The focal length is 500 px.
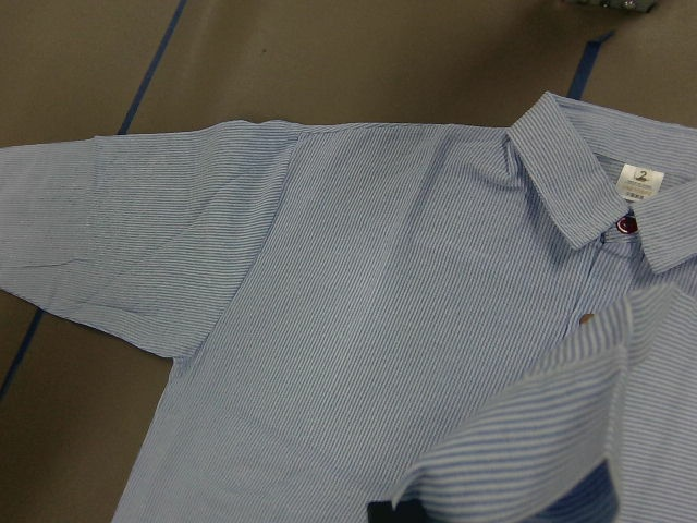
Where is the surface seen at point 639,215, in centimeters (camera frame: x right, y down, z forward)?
(19.4, -3.0, 33.6)

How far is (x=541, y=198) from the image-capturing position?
352 millimetres

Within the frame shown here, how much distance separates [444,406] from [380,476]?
0.218 feet

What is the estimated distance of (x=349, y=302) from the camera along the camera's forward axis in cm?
38.9

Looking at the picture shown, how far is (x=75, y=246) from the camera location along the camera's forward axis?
1.605 ft

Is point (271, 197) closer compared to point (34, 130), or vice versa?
point (271, 197)

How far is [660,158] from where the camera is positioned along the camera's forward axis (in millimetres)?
347

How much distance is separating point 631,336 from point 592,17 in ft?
0.925

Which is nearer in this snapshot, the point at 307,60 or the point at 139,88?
the point at 307,60

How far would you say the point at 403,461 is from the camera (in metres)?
0.350

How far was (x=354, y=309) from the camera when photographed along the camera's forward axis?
0.386 m

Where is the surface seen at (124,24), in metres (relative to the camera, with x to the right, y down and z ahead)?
(-0.241, -0.252, 0.538)

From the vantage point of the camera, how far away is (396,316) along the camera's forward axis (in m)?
0.375

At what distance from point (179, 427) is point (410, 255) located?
23.3 cm

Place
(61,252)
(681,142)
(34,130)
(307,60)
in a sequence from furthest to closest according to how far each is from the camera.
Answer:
(34,130)
(61,252)
(307,60)
(681,142)

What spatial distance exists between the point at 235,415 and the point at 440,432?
160 mm

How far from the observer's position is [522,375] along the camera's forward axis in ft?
1.109

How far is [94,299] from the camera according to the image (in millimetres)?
468

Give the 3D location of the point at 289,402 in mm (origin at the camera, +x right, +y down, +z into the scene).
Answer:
(-46, 109, 385)

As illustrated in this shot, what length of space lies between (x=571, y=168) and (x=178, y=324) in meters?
0.336

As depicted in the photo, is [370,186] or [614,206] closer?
[614,206]

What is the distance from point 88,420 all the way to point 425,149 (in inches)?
14.55

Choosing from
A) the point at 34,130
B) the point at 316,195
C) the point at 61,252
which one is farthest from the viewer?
the point at 34,130
